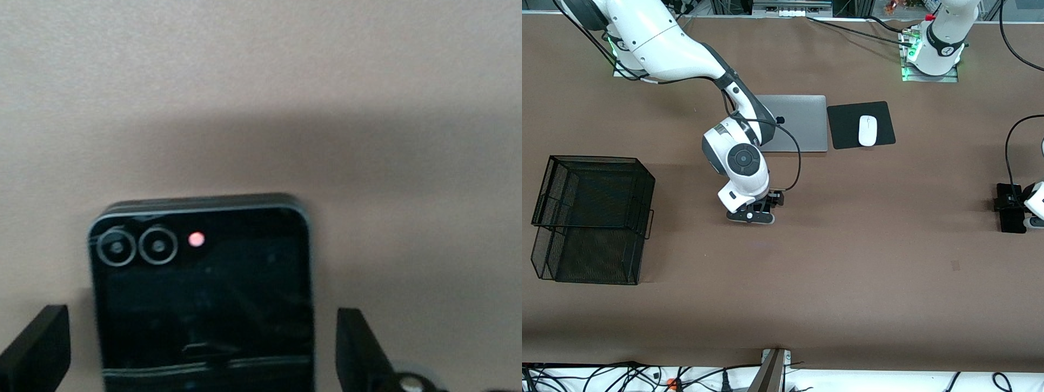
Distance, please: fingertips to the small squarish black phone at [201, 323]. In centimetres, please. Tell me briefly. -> Distance is 2.1 cm.
